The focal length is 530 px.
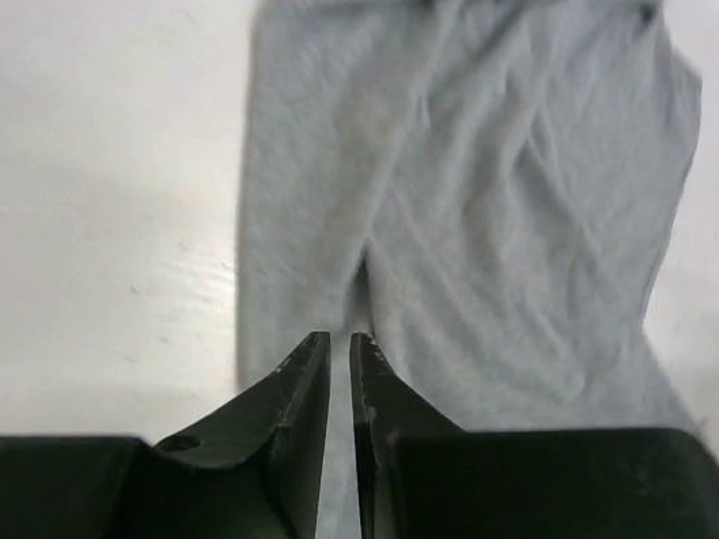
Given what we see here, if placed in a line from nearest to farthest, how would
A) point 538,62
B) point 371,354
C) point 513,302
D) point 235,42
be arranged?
point 371,354 < point 235,42 < point 513,302 < point 538,62

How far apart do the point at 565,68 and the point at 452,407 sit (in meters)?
0.253

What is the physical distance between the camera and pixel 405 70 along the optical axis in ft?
1.034

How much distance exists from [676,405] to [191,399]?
336 mm

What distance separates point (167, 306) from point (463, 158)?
19.2 centimetres

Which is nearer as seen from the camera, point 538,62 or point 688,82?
point 538,62

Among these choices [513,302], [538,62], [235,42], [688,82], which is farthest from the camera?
[688,82]

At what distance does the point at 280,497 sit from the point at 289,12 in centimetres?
27.2

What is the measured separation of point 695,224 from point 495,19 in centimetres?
22.7

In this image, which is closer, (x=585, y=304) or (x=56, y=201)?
(x=56, y=201)

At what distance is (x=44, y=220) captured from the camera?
0.219 metres

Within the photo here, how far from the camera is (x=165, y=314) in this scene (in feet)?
0.769

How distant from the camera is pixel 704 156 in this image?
0.440 metres

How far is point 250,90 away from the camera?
26.9cm

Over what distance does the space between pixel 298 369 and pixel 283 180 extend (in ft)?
0.568

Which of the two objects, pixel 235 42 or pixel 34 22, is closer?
pixel 34 22

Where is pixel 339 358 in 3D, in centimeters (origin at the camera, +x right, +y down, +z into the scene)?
(-1.0, 4.4, 26.2)

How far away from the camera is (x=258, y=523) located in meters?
0.059

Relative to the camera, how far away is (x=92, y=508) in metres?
0.030

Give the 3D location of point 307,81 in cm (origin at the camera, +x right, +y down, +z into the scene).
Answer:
(-2.8, -10.0, 28.5)

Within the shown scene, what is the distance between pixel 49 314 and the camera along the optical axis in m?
0.214

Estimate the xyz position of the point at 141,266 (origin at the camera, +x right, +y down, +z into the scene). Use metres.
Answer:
(-0.096, -0.001, 0.233)

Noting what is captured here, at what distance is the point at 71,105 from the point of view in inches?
9.08
